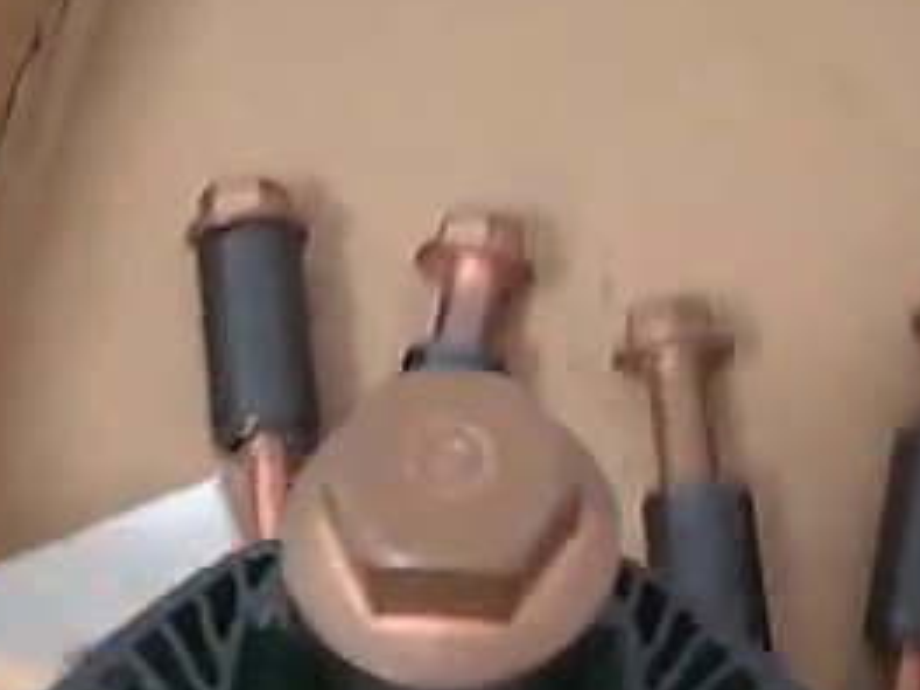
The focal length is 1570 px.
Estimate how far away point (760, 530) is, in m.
0.270
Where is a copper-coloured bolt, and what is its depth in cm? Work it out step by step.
Position in the image: (477, 260)
Edge pixels: (435, 285), (526, 285)
Apparent size = 526 - 435 = 91 px
Actual size ≈ 1.6 cm
Distance from the camera = focal length · actual size / apparent size = 1570 · 1.6 / 91 = 27.6 cm
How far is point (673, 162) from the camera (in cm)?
30.1
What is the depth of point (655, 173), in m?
0.299
